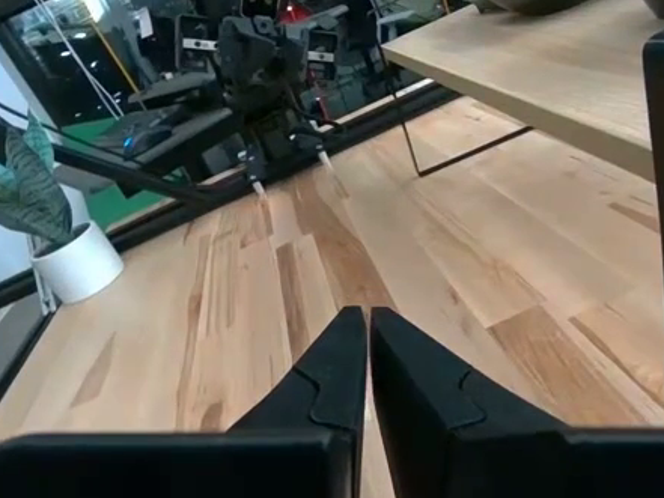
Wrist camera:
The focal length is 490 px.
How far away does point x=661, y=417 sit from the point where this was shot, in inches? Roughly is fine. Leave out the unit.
9
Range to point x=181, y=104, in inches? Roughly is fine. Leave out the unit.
48
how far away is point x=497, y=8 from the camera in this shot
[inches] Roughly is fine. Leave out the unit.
15
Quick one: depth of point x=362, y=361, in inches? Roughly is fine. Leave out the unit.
3
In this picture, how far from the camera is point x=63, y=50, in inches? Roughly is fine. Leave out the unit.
115
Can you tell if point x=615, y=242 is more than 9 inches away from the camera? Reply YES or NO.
YES
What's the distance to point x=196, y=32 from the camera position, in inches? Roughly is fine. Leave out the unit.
20
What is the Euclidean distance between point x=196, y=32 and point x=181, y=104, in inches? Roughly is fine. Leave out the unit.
30
